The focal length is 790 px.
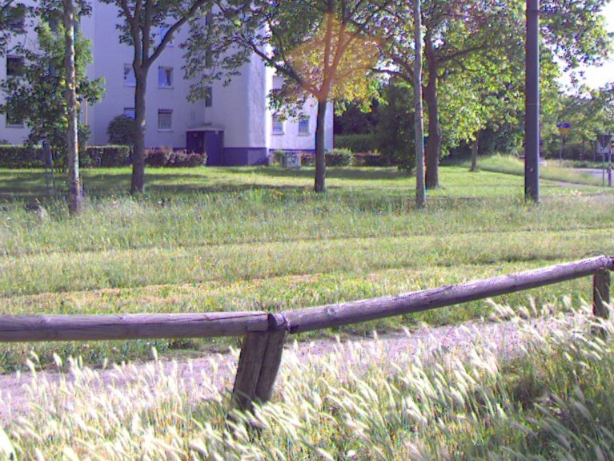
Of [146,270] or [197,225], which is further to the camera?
[197,225]

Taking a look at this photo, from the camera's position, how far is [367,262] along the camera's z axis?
374 inches

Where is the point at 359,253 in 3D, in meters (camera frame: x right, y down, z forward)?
(0.64, 0.27, 10.32)

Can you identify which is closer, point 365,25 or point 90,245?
point 90,245

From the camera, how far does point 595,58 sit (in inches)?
1372

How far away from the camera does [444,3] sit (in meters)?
32.8

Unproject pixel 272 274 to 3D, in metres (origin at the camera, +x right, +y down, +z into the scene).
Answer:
(-0.38, 0.44, 8.41)

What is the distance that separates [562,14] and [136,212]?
22390 millimetres

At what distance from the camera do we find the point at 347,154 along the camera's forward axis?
187ft

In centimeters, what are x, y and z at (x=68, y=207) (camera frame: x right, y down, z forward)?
(-449, -39, 1441)

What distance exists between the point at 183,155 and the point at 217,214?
34.3 m

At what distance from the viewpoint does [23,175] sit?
99.3 ft

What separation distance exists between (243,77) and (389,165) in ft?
35.2

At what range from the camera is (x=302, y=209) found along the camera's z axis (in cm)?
1468

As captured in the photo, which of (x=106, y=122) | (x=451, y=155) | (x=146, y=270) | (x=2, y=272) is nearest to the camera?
(x=2, y=272)

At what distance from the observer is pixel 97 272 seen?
325 inches

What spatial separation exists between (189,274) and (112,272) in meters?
0.85

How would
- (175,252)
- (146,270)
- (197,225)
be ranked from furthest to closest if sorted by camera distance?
(197,225), (175,252), (146,270)

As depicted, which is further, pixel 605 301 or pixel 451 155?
pixel 451 155

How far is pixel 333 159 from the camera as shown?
5601 cm

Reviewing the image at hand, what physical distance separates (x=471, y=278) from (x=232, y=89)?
44.4 metres

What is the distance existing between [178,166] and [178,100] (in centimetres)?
1430

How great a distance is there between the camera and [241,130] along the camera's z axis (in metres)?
51.2
